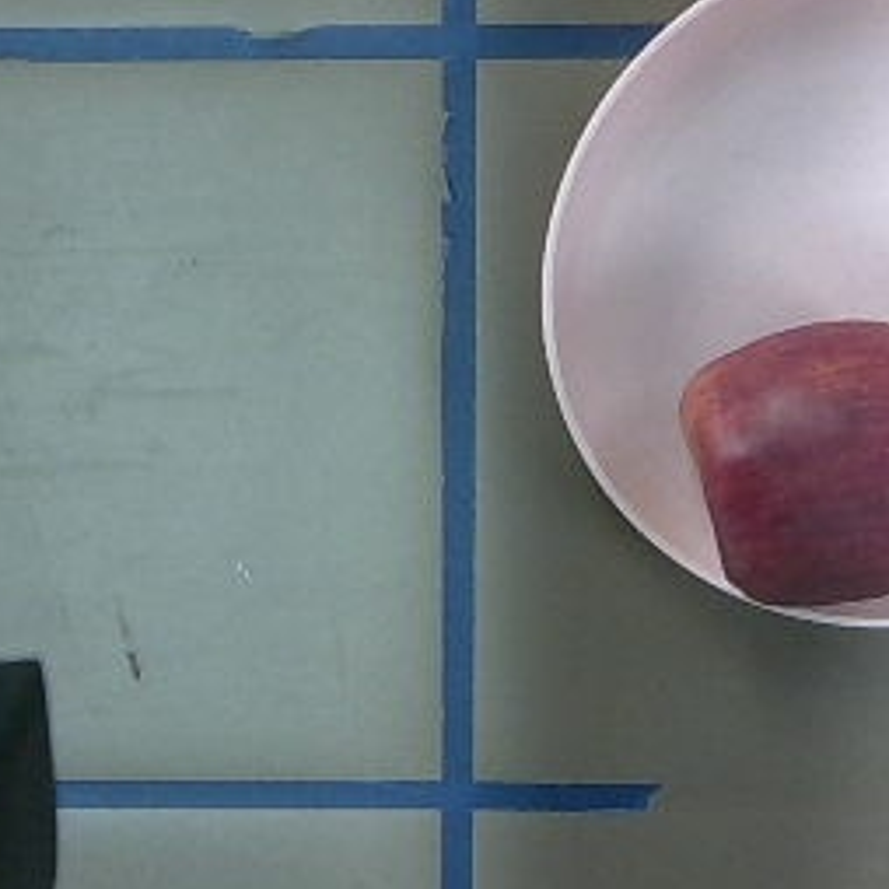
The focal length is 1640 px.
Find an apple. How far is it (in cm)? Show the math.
Pixel: (817, 428)
Opposite edges: (785, 330), (863, 596)
Size in pixels = √((863 − 785)² + (596 − 330)²) = 277 px
Physical size ≈ 7.1 cm
Depth = focal length × physical size ÷ size in pixels = 1640 × 7.1 ÷ 277 = 42.0 cm
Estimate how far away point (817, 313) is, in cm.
47.8
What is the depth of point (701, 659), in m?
0.507
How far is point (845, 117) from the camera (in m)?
0.465
